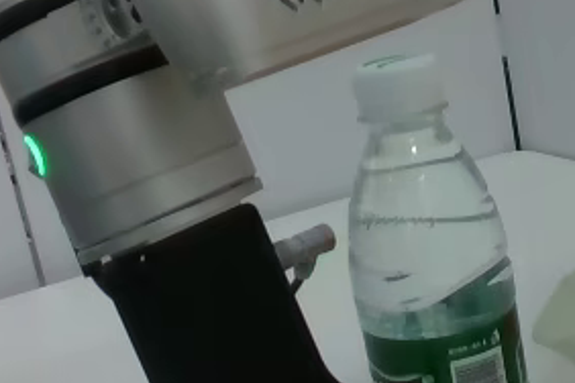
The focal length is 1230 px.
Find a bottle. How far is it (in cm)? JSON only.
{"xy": [427, 239], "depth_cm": 43.4}
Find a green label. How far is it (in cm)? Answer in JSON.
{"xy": [463, 381], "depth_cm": 44.2}
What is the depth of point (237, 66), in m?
0.274
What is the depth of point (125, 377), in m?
0.681
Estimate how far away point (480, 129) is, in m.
1.028
